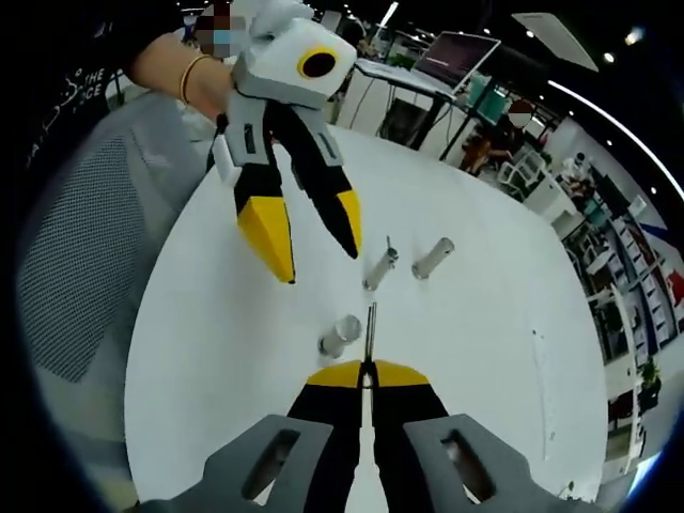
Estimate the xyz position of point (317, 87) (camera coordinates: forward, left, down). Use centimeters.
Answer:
(12.8, 2.8, -12.7)

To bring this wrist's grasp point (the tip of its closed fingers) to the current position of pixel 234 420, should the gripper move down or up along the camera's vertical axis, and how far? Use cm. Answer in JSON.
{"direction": "down", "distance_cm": 7.7}

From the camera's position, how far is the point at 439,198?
0.437 m

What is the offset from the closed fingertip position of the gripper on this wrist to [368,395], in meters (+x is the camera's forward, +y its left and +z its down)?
(0.064, -0.007, 0.068)

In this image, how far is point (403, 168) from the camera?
0.457m

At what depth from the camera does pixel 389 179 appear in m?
0.411

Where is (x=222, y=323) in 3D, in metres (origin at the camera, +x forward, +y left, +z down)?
(0.184, 0.128, 0.060)

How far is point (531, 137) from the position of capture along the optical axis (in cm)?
325.5

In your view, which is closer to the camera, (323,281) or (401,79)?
(323,281)

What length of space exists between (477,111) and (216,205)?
73.12 inches

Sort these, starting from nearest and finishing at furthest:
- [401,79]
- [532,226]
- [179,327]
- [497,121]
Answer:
[179,327], [401,79], [532,226], [497,121]

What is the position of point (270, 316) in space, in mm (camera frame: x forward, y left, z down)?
(205, 83, 55)

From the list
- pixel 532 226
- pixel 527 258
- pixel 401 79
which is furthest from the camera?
pixel 532 226

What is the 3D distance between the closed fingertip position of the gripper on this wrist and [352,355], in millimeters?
91

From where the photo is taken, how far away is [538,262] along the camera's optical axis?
0.470 meters

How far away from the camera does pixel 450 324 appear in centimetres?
26.8

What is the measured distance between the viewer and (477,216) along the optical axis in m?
0.455

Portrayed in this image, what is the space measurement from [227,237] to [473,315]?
13.51 inches

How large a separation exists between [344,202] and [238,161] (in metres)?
0.078

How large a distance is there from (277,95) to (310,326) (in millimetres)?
204

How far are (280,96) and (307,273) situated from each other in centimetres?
17.9

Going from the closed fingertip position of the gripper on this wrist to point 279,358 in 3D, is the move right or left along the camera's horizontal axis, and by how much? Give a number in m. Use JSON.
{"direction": "left", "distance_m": 0.075}

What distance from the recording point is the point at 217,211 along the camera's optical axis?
0.817 feet

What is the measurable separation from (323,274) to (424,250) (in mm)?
161

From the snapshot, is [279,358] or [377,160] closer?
[279,358]

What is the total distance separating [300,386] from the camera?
0.582 feet
